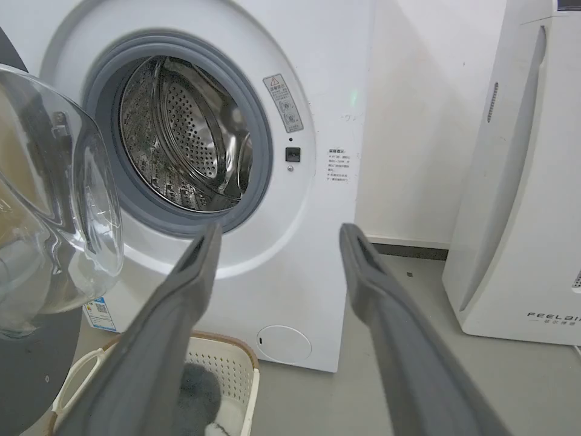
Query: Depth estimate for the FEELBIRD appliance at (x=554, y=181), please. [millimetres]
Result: The FEELBIRD appliance at (x=554, y=181) sits about 527 mm away.
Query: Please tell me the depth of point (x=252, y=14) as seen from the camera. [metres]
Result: Depth: 0.362 m.
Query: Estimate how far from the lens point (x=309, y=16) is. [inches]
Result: It's 13.8 in away.
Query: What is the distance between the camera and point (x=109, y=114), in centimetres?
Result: The camera is 51.0 cm from point (x=109, y=114).
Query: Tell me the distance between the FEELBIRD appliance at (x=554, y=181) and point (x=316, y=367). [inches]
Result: Somewhere around 22.1 in.
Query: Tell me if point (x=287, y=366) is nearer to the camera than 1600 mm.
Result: Yes.
